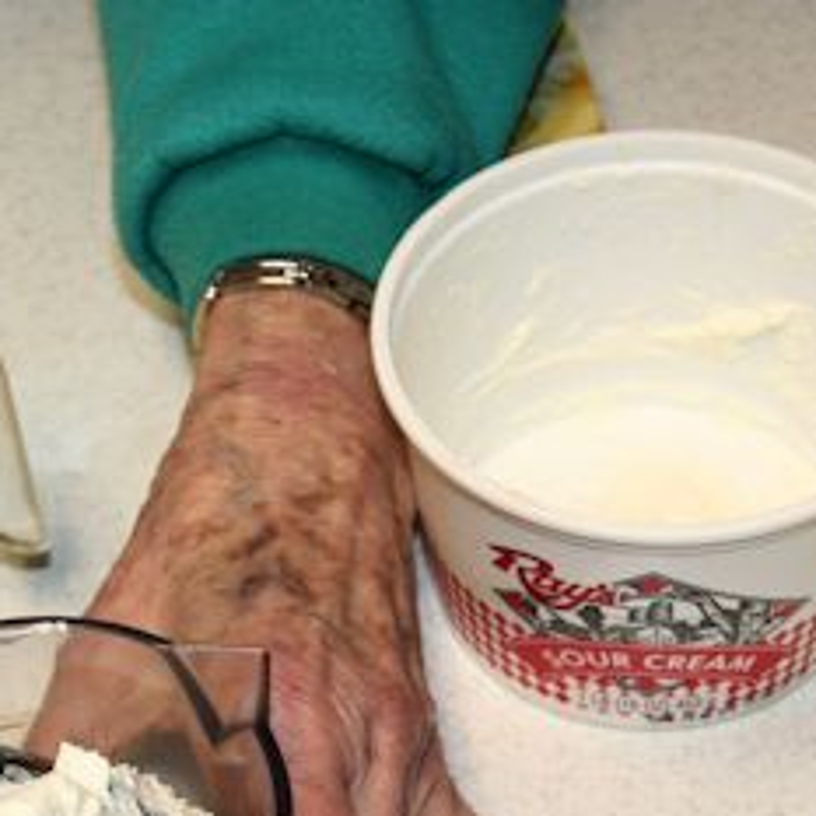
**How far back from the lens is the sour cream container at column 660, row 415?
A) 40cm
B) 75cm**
B

